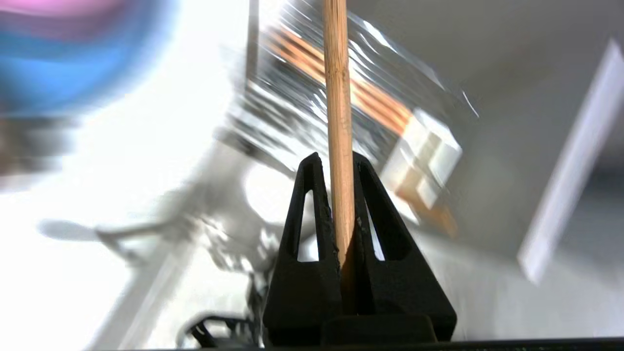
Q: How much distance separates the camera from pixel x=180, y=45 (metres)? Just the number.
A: 0.240
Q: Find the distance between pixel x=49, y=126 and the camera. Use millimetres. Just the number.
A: 221
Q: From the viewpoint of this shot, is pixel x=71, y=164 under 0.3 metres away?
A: Yes.
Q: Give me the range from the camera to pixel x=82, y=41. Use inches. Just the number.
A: 8.4
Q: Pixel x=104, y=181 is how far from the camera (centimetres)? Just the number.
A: 22.5
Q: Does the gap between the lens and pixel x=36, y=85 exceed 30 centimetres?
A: No.
